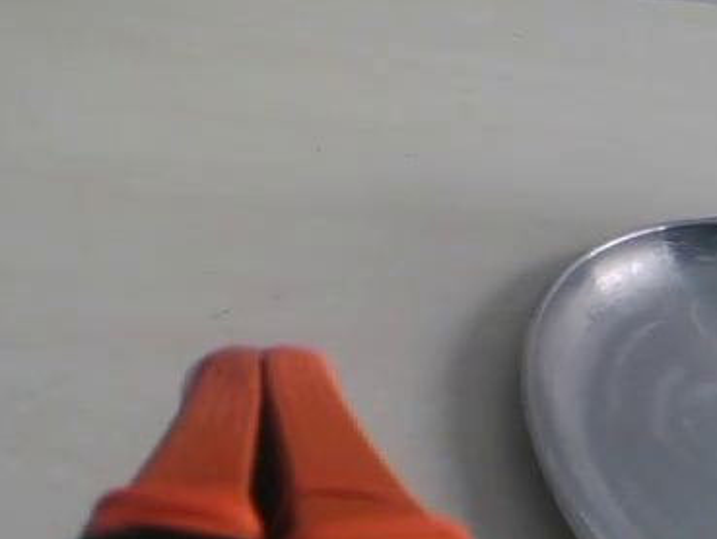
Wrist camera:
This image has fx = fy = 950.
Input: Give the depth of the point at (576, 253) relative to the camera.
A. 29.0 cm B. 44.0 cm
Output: B.
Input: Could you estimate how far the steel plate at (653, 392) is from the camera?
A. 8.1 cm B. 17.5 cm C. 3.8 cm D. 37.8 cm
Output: D.
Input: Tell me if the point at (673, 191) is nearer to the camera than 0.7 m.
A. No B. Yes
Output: B.
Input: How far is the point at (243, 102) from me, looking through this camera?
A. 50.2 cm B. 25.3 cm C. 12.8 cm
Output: A.
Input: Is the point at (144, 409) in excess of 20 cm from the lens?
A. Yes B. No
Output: A.
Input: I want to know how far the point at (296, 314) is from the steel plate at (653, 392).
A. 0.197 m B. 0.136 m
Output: B.
